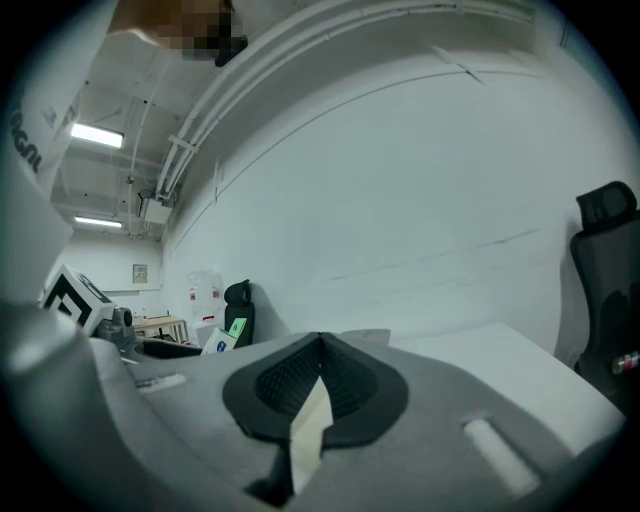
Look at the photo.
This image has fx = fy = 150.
Operator: Which is farther from the spot the photo was taken from, the spot at (253, 158) or the spot at (330, 236)?
Robot: The spot at (253, 158).
Operator: Report the depth value at the spot at (194, 161).
Robot: 197.8 centimetres.
Operator: Any idea how far the spot at (251, 168) is from the spot at (322, 165)?
Robot: 74.4 centimetres.
